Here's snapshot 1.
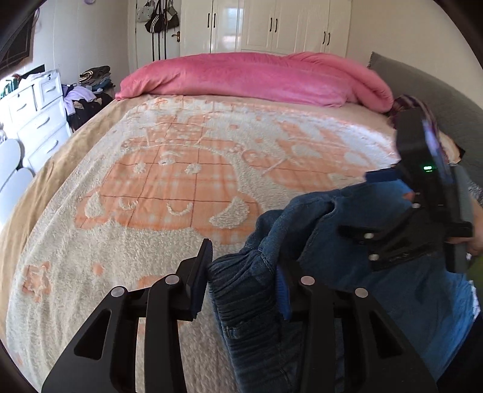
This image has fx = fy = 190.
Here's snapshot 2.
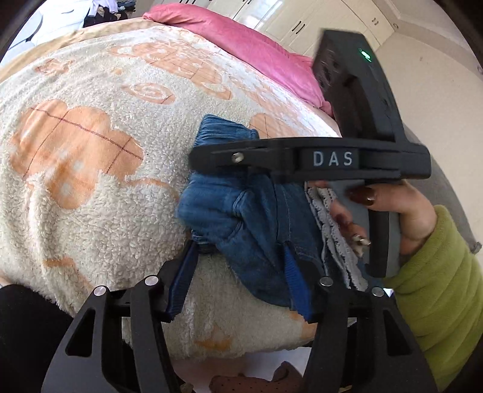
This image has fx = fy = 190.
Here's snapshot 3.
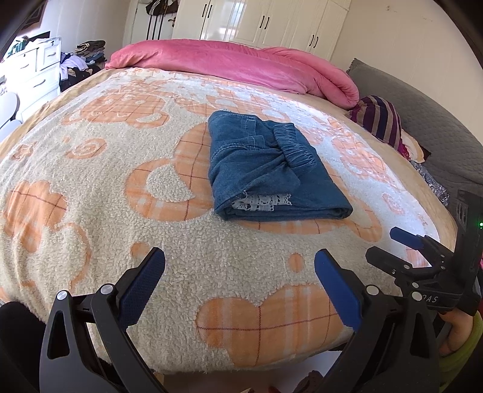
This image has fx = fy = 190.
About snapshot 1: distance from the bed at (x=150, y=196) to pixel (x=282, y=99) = 0.63 meters
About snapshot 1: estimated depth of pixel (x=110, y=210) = 0.19 meters
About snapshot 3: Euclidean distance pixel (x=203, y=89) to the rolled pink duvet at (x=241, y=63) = 0.38 meters
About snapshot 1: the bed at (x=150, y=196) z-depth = 0.22 meters
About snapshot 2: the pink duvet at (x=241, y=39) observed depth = 0.59 meters
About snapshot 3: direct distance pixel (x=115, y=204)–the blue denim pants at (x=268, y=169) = 0.16 meters
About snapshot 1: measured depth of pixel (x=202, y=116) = 0.43 meters
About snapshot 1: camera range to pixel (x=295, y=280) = 0.08 meters
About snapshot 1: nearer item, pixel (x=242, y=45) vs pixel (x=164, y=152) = pixel (x=164, y=152)
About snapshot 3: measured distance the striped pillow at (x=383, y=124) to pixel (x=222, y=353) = 1.29 meters
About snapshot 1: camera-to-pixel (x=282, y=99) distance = 0.63 meters
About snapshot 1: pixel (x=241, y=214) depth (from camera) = 0.21 meters
